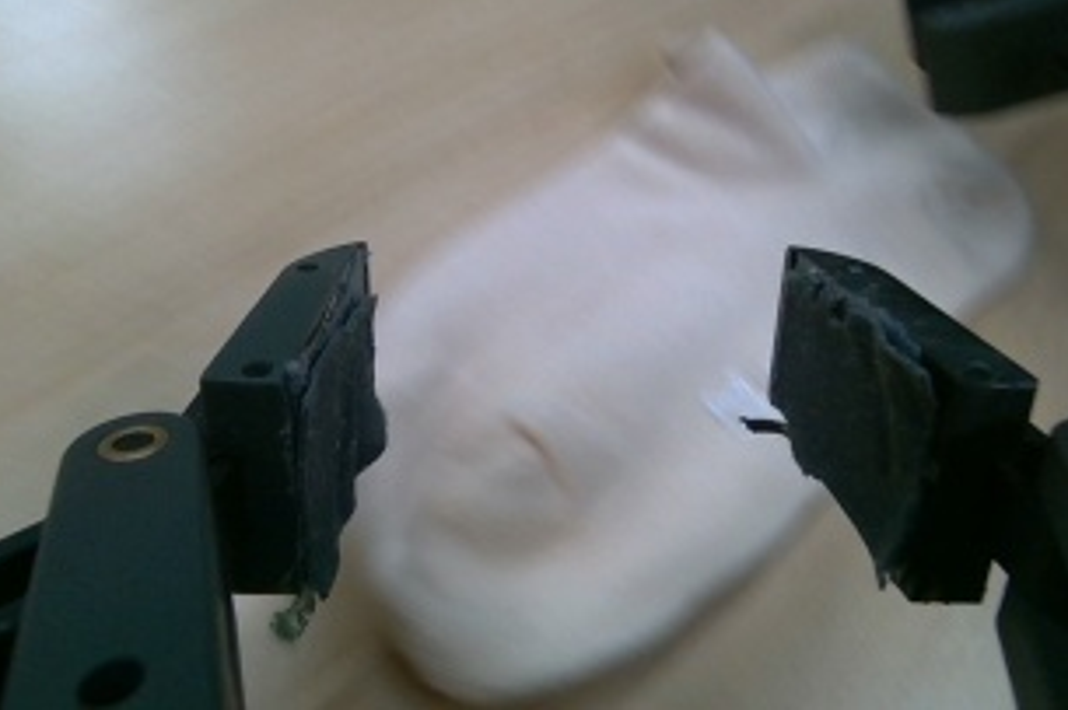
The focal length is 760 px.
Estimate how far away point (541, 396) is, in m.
0.131
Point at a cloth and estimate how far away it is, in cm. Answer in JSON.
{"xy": [579, 498], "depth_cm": 12.3}
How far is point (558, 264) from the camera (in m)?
0.146
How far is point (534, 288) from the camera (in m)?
0.142
